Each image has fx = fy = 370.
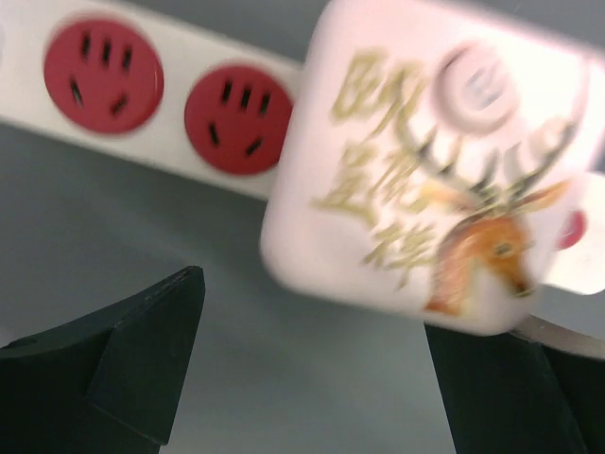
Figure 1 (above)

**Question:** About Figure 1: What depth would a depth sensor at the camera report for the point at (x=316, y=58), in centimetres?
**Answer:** 6.2 cm

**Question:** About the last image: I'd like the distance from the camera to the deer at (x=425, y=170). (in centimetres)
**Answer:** 6.7 cm

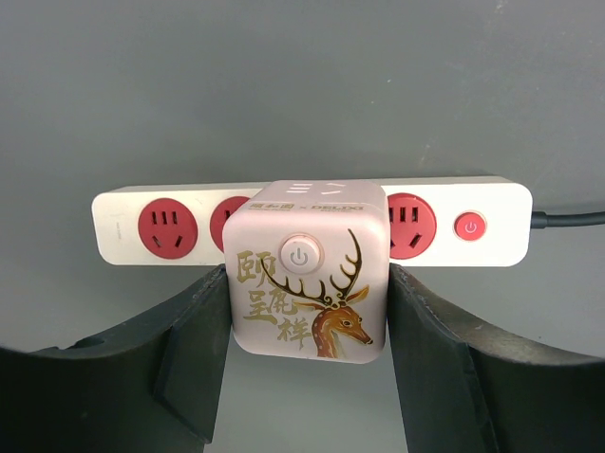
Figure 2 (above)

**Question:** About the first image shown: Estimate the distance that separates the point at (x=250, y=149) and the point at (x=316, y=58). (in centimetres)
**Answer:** 6.9 cm

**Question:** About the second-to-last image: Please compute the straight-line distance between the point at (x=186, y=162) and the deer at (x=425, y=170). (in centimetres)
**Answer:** 8.9 cm

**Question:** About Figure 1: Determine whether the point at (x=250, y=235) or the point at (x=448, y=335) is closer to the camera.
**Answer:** The point at (x=448, y=335)

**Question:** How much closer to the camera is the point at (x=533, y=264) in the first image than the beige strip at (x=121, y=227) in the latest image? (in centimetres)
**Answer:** 15.4 cm

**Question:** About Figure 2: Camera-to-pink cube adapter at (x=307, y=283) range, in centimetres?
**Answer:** 12.2 cm

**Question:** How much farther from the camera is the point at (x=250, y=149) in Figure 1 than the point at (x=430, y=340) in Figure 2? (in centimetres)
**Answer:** 3.8 cm

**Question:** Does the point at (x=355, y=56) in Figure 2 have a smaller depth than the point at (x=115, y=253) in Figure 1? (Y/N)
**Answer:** N

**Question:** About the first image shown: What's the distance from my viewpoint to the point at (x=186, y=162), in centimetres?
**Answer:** 12.8 cm

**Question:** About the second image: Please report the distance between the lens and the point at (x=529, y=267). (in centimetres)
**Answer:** 22.1 cm

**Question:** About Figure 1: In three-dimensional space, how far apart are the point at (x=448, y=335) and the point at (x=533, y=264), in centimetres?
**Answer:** 5.1 cm

